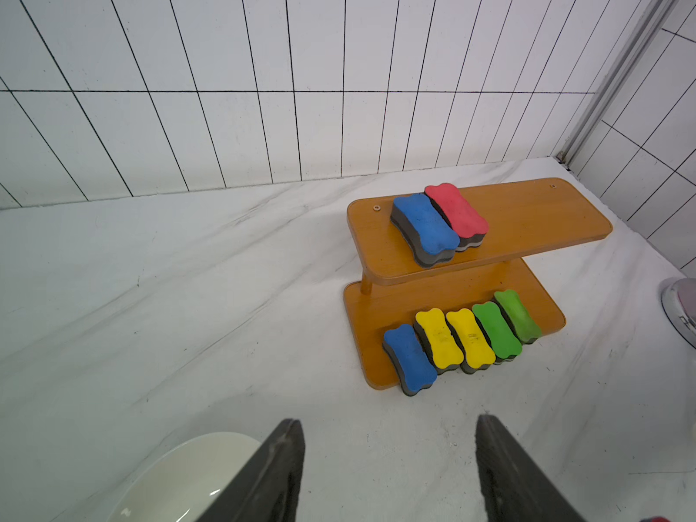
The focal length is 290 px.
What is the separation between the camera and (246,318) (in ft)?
1.211

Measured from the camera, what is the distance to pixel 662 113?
1.678 feet

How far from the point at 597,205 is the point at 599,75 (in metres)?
0.266

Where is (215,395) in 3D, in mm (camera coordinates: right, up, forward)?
(-132, -128, 315)

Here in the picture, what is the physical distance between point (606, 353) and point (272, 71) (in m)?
0.590

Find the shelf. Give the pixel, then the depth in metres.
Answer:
[537, 216], 0.294 metres

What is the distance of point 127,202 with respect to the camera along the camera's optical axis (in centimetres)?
47.3

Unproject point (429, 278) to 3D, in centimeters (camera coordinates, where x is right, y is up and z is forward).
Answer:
(12.0, -2.4, 40.8)

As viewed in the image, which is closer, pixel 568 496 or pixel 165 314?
pixel 568 496

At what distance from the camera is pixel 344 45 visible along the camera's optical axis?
17.01 inches

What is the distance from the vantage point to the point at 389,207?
0.954ft

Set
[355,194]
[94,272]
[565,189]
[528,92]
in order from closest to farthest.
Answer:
1. [565,189]
2. [94,272]
3. [355,194]
4. [528,92]

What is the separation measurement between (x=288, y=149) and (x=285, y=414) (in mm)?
390

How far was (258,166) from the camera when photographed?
0.526m

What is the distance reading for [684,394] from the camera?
1.078 ft

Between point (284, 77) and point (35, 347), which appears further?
point (284, 77)

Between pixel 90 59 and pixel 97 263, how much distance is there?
0.227 meters

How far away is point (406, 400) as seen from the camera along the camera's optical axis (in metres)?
0.316
